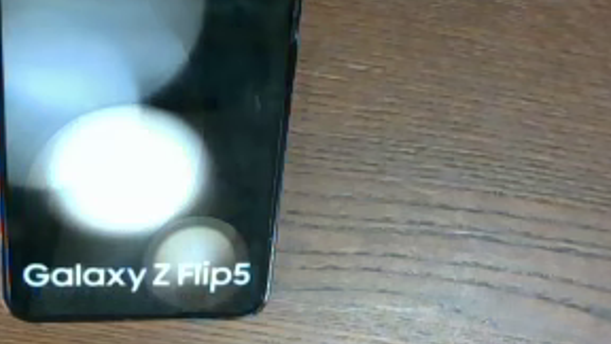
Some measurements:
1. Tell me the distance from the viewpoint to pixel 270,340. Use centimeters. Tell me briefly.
The camera is separated from pixel 270,340 by 20.3 cm.
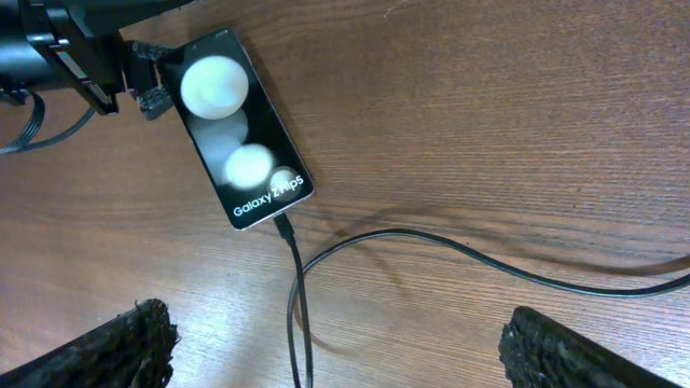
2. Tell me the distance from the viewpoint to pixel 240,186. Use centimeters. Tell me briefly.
The camera is separated from pixel 240,186 by 28.1 cm.
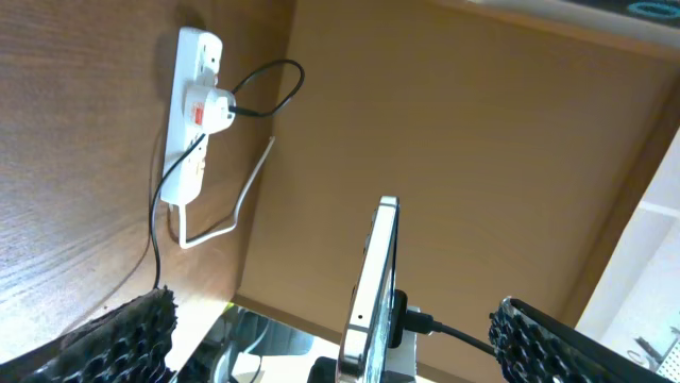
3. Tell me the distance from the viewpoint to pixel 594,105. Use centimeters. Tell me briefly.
The camera is separated from pixel 594,105 by 67.7 cm.
